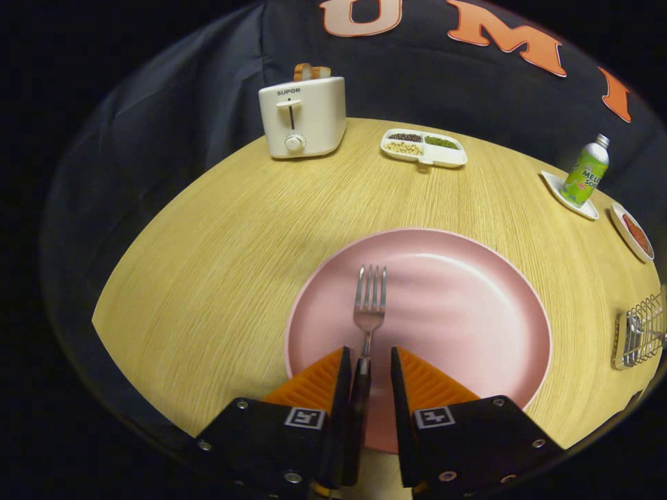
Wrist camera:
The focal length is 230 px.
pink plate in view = Yes
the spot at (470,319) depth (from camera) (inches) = 6.0
